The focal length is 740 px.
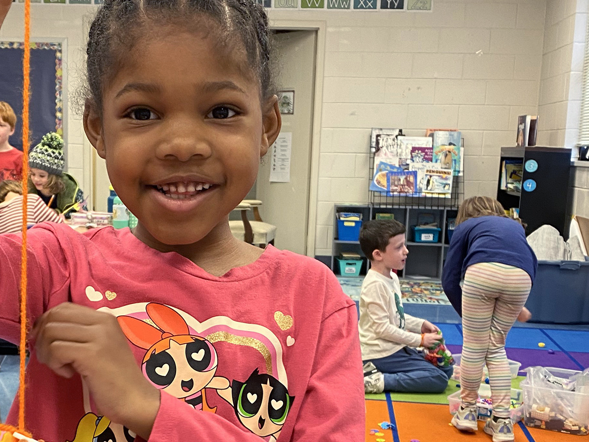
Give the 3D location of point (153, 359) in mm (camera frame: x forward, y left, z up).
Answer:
(743, 143, -141)

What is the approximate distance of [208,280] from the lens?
0.78 metres

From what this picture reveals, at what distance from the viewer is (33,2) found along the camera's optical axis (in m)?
6.94

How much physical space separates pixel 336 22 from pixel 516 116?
6.39 feet

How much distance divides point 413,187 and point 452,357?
10.6ft

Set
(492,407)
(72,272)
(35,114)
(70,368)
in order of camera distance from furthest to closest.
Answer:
1. (35,114)
2. (492,407)
3. (72,272)
4. (70,368)

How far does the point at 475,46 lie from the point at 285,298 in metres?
6.91

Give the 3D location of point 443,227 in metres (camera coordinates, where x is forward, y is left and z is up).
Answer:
(7.29, -1.42, -0.06)

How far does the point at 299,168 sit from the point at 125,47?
6.88 metres

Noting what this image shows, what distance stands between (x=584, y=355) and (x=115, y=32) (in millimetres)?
4506

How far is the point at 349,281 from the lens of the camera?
698 cm

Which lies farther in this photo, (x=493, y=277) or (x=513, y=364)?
(x=513, y=364)

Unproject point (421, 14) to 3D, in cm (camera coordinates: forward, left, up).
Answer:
(721, -119, 196)

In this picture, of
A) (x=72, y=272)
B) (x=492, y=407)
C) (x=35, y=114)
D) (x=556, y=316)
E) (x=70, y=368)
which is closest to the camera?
(x=70, y=368)

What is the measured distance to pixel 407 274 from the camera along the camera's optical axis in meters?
7.39

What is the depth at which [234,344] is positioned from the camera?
0.76m

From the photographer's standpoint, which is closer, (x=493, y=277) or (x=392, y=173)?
(x=493, y=277)

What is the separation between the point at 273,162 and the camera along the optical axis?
770cm

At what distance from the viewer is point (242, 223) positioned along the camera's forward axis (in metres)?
6.93

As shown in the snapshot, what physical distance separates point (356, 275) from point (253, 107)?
21.7ft

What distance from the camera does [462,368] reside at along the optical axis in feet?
11.2

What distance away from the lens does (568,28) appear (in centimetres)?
651

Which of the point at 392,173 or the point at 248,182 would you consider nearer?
the point at 248,182
